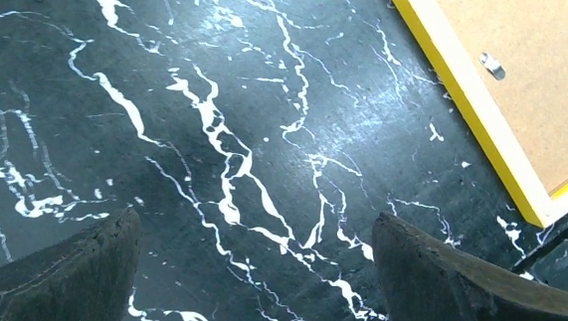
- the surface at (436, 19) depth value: 28.6 cm
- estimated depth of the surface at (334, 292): 33.1 cm
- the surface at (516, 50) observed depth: 30.8 cm
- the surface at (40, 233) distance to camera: 28.9 cm
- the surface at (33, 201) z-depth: 28.4 cm
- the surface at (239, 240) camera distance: 31.2 cm
